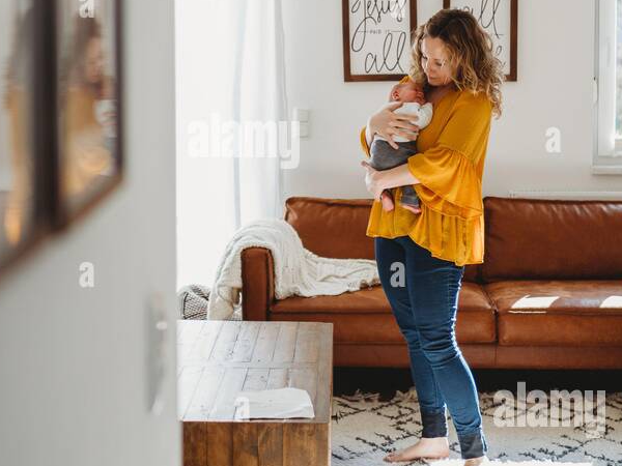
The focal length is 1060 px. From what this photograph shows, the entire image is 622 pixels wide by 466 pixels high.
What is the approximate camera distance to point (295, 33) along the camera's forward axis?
5.20m

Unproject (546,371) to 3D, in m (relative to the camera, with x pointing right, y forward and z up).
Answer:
(1.03, 4.76, -0.61)

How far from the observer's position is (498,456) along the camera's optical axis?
3.76 m

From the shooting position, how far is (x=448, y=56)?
3166 millimetres

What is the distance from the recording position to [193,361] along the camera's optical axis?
333 centimetres

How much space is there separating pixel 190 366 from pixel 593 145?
2.86m

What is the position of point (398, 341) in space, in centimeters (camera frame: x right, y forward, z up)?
(35, 435, -44)

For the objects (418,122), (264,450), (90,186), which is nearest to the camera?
(90,186)

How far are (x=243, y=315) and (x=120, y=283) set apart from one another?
127 inches

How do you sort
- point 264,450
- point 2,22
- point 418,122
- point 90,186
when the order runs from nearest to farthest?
1. point 2,22
2. point 90,186
3. point 264,450
4. point 418,122

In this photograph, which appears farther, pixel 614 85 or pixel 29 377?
pixel 614 85

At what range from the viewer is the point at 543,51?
5.27 m

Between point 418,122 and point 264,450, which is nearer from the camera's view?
point 264,450

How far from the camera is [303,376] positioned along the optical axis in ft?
10.4

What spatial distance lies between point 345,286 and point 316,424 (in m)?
1.80

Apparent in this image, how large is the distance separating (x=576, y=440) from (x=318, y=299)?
1.14 metres

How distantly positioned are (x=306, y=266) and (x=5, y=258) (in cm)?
383

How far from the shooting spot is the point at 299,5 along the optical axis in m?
5.19

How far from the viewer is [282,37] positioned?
16.7 feet

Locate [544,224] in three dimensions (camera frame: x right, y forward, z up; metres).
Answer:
(1.07, 4.95, 0.04)

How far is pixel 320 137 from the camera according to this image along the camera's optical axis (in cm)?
527

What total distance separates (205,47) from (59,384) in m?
4.32

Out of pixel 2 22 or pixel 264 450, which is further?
pixel 264 450
